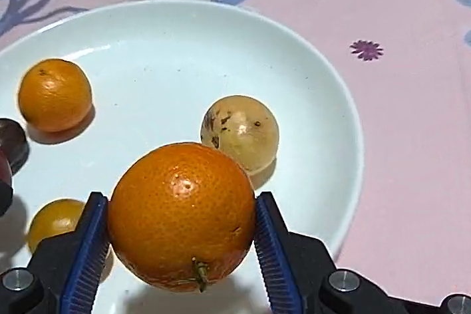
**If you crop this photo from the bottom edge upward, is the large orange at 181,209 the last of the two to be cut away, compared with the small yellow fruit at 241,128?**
No.

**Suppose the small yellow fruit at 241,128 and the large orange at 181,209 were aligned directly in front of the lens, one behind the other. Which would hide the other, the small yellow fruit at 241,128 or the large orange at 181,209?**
The large orange.

